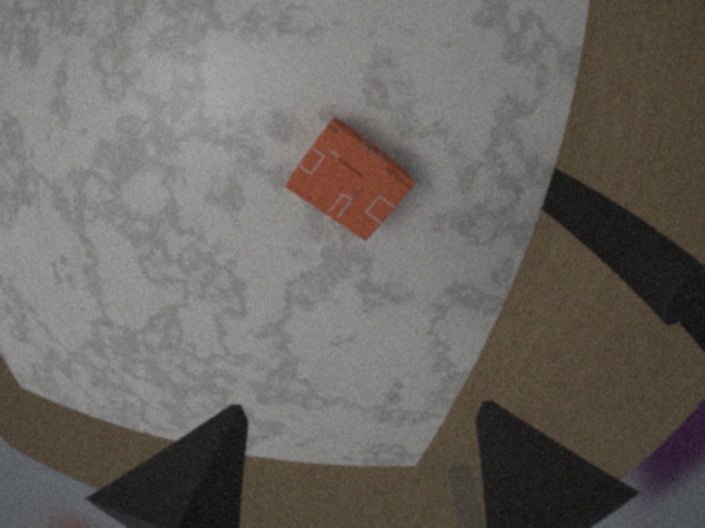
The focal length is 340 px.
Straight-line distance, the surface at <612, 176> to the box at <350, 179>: 53.7 inches.
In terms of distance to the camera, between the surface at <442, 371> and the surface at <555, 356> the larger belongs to the surface at <555, 356>.
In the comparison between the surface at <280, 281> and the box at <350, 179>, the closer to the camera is the box at <350, 179>.
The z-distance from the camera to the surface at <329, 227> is 9.7 inches.
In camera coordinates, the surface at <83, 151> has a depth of 8.0 inches.
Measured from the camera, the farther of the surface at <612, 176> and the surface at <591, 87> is the surface at <612, 176>.
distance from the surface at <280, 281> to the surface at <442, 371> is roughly 7.4 inches
